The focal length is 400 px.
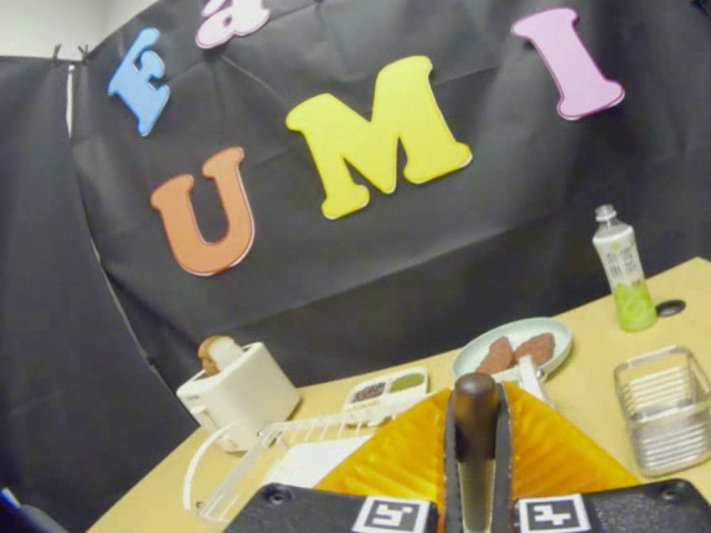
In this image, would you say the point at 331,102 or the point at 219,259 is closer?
the point at 331,102

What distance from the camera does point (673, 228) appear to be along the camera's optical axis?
0.659m

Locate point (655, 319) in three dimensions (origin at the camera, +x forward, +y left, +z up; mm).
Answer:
(455, -422, -102)

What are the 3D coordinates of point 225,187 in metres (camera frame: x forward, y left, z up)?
(0.913, 0.324, 0.202)

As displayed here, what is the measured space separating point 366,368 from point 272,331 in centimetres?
24.8

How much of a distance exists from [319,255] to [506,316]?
438 mm

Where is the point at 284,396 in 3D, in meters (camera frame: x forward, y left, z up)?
(0.733, 0.152, -0.284)

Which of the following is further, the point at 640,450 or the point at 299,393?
the point at 299,393

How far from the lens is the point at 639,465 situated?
0.228 m

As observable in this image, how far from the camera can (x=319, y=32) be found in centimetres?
78.2

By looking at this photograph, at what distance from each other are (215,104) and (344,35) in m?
0.365

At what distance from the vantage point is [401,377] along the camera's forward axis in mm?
702

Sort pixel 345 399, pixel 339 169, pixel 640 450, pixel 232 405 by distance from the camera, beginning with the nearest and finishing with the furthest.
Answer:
pixel 640 450 → pixel 232 405 → pixel 345 399 → pixel 339 169

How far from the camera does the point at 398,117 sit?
0.792 m

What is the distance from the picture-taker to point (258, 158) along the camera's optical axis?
0.878m

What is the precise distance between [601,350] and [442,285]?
402 mm

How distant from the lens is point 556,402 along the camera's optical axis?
42.0 centimetres

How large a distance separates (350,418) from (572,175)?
674 millimetres

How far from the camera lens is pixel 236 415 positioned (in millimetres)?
603

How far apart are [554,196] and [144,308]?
112.0cm

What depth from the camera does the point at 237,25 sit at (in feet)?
2.669

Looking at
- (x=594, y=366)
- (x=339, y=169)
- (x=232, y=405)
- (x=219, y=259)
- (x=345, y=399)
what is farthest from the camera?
(x=219, y=259)

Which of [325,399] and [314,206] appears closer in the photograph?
[325,399]
